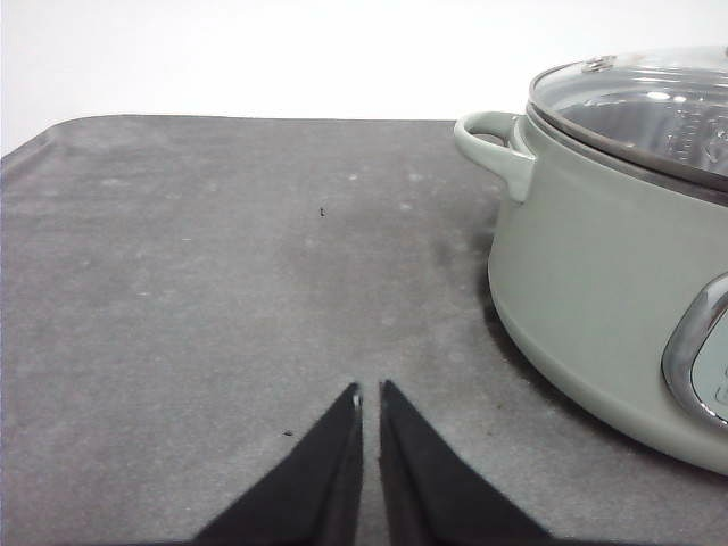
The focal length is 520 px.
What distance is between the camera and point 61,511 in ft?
0.731

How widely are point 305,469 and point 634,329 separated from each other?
17.3 cm

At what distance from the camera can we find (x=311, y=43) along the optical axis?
26.18 inches

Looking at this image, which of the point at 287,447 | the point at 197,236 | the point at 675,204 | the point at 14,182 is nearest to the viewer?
the point at 675,204

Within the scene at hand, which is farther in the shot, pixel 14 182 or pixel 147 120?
pixel 147 120

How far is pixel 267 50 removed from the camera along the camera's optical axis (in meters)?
0.666

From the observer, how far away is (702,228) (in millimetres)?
185

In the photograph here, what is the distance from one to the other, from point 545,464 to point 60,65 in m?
0.724

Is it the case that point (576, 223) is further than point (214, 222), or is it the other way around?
point (214, 222)

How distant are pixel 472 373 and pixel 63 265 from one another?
1.005 feet

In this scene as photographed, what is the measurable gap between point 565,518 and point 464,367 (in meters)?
0.097

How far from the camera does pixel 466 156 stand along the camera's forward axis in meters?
0.273

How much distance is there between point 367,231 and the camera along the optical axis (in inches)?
17.46

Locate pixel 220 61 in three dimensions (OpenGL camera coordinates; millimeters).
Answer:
(-204, 271, -669)

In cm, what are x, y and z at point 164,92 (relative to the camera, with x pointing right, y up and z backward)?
(-28.2, 23.7, -68.5)

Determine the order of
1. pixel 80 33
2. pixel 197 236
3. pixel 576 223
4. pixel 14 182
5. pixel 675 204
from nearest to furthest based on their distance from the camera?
pixel 675 204 → pixel 576 223 → pixel 197 236 → pixel 14 182 → pixel 80 33

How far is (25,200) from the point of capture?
1.551 ft

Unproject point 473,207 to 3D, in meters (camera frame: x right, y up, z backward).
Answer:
(0.090, 0.061, -0.489)

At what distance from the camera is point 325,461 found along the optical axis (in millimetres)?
91

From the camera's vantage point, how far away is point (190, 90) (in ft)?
2.249

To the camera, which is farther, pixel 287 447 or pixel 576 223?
pixel 287 447

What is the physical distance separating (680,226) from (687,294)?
0.026m

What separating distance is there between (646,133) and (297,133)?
432mm
